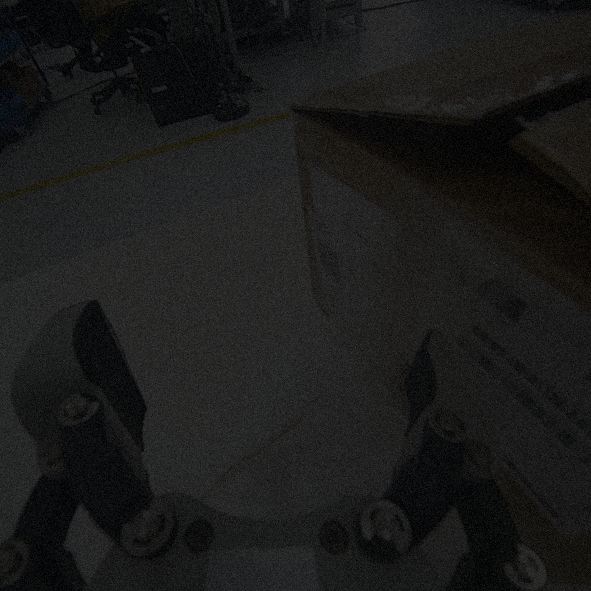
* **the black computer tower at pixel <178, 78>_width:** 0.5 metres.
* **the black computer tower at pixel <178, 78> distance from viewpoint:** 2.1 metres.
